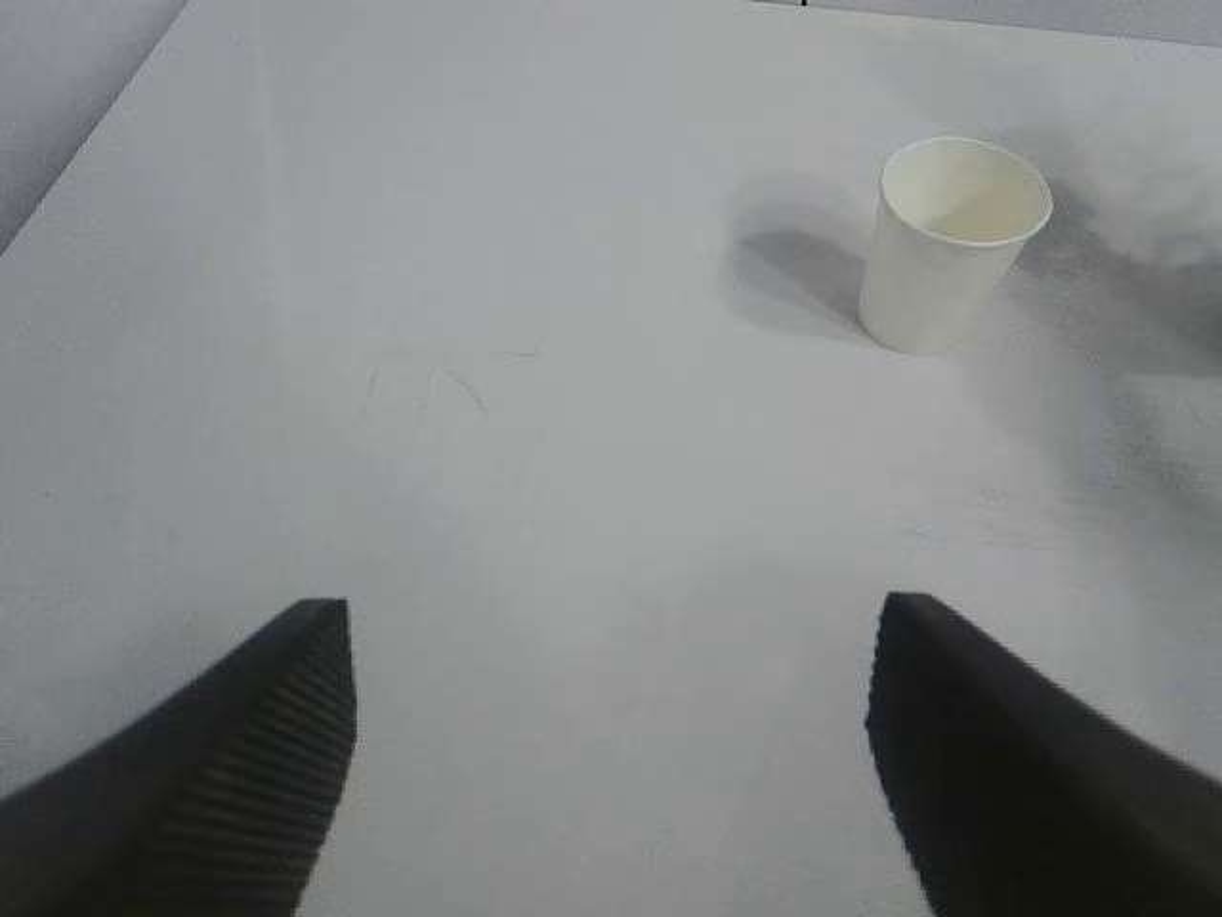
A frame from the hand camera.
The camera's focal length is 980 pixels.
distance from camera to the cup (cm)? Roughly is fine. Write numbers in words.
Forty-six centimetres

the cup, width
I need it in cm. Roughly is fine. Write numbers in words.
Six centimetres

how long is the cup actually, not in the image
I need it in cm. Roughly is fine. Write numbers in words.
Ten centimetres

